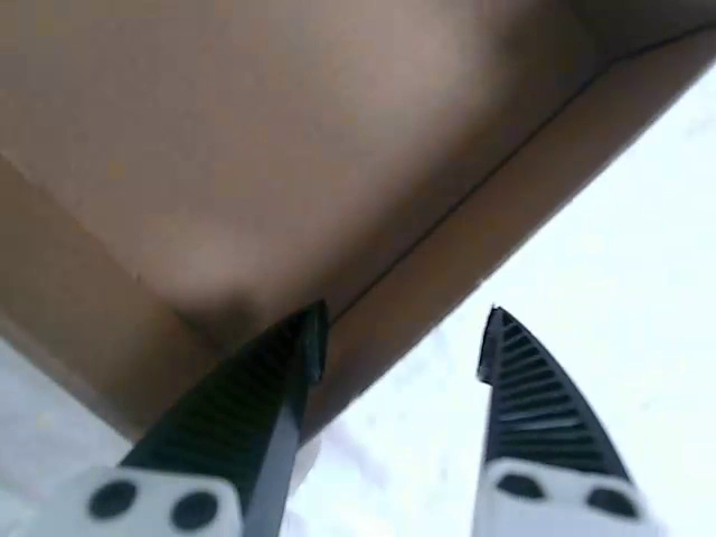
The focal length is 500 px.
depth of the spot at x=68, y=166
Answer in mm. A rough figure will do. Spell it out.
one hundred thirty-eight millimetres
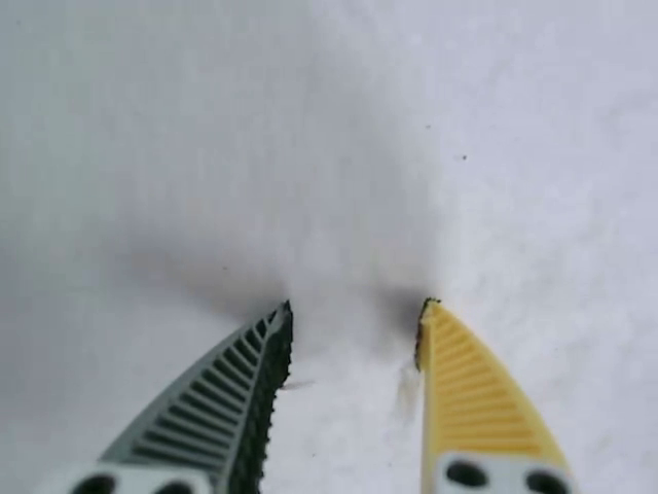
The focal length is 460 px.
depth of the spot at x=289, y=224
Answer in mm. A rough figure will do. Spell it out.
one hundred thirty-four millimetres
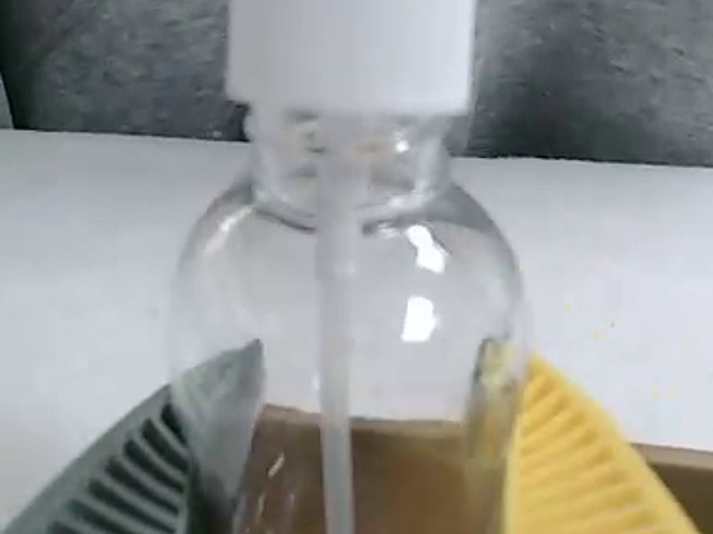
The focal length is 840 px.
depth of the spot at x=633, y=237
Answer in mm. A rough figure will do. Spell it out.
three hundred twenty-one millimetres
